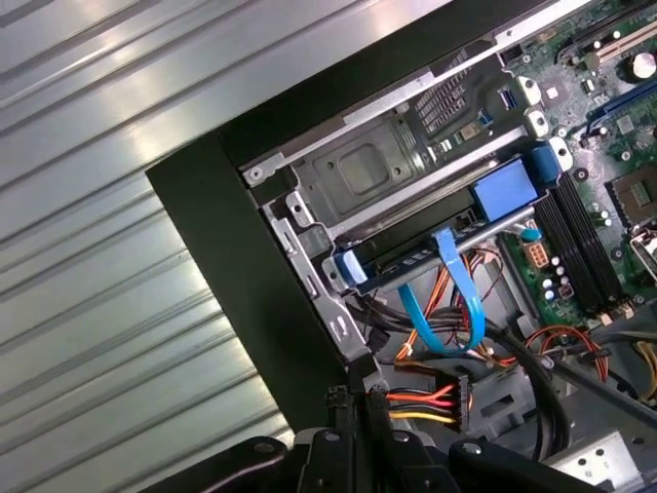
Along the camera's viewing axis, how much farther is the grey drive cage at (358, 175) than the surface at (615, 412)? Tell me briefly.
By about 0.091 m.

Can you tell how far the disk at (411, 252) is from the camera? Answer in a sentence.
That's 0.202 m.

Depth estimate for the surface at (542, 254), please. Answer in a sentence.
The surface at (542, 254) sits about 0.332 m away.

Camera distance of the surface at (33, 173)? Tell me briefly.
Depth: 0.344 m.

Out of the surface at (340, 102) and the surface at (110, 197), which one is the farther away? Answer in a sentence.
The surface at (110, 197) is farther.

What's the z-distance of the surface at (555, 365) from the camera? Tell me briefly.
Close to 0.325 m.

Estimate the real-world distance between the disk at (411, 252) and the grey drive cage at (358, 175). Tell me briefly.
Best guess: 0.160 m.

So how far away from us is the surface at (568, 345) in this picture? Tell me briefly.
Roughly 0.344 m from the viewpoint.

